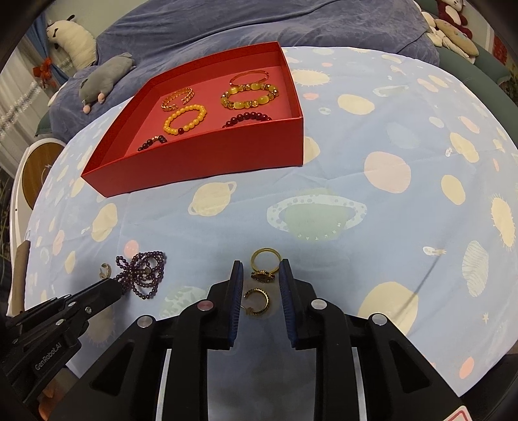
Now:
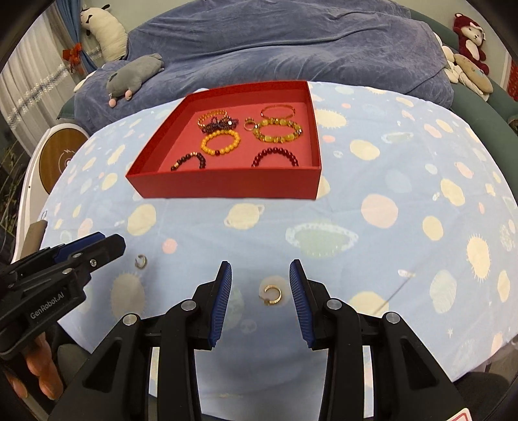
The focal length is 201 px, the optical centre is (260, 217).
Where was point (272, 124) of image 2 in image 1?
[242, 91]
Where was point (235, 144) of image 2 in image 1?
[200, 118]
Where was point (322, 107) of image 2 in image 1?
[300, 67]
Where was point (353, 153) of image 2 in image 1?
[342, 109]
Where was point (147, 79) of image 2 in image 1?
[119, 79]
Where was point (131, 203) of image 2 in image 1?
[95, 205]
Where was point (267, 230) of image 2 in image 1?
[242, 212]
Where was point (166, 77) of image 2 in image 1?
[137, 73]
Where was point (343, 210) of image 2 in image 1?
[342, 175]
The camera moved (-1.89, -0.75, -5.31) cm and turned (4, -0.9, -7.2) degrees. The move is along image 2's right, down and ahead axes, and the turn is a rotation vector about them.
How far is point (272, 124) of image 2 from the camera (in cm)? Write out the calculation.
In image 1: (242, 91)
Lens distortion: too large to triangulate
Depth ≈ 30.7 cm
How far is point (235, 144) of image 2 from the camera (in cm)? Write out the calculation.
In image 1: (200, 118)
Lens distortion: too large to triangulate
Depth ≈ 28.3 cm
